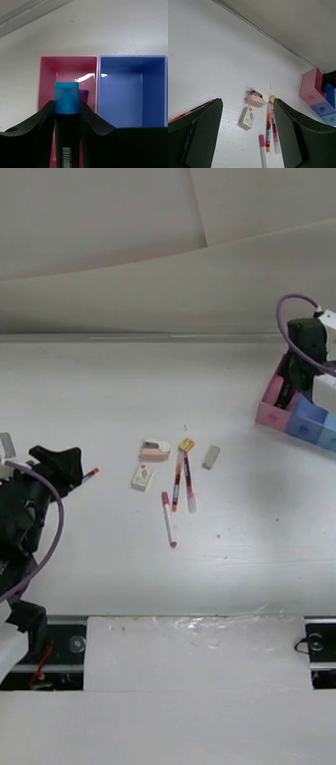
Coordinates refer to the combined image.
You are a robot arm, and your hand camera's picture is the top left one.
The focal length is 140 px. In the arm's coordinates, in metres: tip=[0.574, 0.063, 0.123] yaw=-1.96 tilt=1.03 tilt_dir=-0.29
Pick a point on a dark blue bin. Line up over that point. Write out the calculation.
Dark blue bin: at (131, 91)
Where the gripper would land: (67, 102)
Error right in the image ≈ 0.086 m
Error up in the image ≈ 0.018 m
Image right, in the arm's axes = (cos(yaw), sin(yaw)) = (cos(-1.96), sin(-1.96)) = (-0.379, -0.925)
Image up, in the arm's axes = (-sin(yaw), cos(yaw)) = (0.925, -0.379)
Move = error right × image right + error up × image up = 0.086 × (-0.379, -0.925) + 0.018 × (0.925, -0.379) = (-0.016, -0.086) m
Goal = tip + move = (0.574, 0.063) + (-0.016, -0.086) = (0.558, -0.023) m
Distance to move = √((-0.016)² + (-0.086)²) = 0.087 m
Lined up to begin with (within 0.02 m)? 0.087 ≥ 0.02, so no
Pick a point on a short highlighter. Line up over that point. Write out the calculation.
Short highlighter: at (66, 99)
Where the gripper would land: (67, 102)
Error right in the image ≈ 0.002 m
Error up in the image ≈ 0.002 m
Image right, in the arm's axes = (cos(yaw), sin(yaw)) = (cos(-1.96), sin(-1.96)) = (-0.379, -0.925)
Image up, in the arm's axes = (-sin(yaw), cos(yaw)) = (0.925, -0.379)
Move = error right × image right + error up × image up = 0.002 × (-0.379, -0.925) + 0.002 × (0.925, -0.379) = (0.001, -0.003) m
Goal = tip + move = (0.574, 0.063) + (0.001, -0.003) = (0.575, 0.060) m
Distance to move = √(0.001² + (-0.003)²) = 0.003 m
Lined up to begin with (within 0.02 m)? 0.003 < 0.02, so yes
